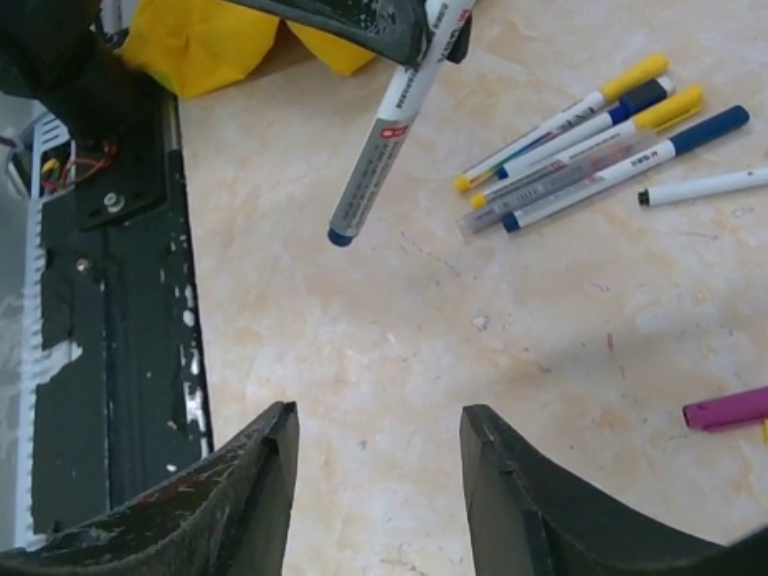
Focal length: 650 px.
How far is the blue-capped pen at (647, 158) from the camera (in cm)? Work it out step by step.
Actual size ~ 14.2 cm
Edge pixels: (504, 227), (747, 112)
Apparent size = sqrt((747 - 504)**2 + (227 - 112)**2) = 269 px
Depth = focal length * actual size / apparent size = 650 * 14.2 / 269 = 34.3 cm
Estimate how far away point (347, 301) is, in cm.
38.0
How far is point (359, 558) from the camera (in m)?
0.317
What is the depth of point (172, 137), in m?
0.484
